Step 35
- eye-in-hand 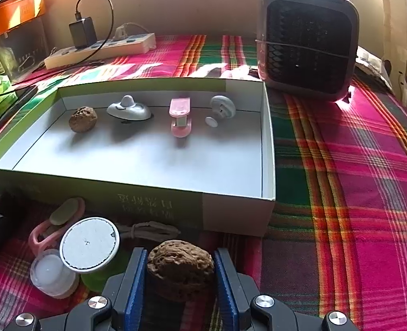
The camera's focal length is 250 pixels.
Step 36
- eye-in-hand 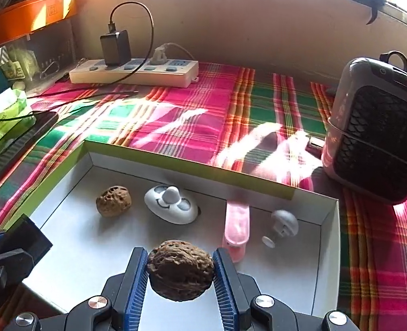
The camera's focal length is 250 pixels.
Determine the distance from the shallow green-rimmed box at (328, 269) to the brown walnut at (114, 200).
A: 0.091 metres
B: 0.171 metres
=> B: 0.171 metres
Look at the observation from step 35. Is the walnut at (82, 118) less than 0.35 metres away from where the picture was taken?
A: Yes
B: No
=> A: Yes
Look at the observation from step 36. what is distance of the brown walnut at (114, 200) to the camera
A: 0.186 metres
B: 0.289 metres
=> A: 0.186 metres
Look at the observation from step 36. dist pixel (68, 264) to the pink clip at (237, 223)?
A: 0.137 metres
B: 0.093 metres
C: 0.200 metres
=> A: 0.137 metres
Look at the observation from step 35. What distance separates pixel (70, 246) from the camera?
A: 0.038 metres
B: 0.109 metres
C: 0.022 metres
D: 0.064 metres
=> B: 0.109 metres
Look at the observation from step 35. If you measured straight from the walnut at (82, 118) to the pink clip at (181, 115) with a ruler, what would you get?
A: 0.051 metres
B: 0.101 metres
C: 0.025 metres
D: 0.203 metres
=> B: 0.101 metres
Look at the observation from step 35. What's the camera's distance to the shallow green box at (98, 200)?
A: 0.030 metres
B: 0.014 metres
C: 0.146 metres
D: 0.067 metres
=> C: 0.146 metres
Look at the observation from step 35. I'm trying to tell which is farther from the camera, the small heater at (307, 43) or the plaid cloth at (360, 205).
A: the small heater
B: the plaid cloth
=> A: the small heater
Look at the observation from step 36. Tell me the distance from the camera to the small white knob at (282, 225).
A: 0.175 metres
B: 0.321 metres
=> A: 0.175 metres
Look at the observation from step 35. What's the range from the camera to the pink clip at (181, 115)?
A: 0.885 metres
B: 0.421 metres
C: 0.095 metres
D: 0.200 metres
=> D: 0.200 metres
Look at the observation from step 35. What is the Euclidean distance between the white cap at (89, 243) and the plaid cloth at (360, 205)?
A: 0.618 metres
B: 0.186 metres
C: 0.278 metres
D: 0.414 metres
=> B: 0.186 metres
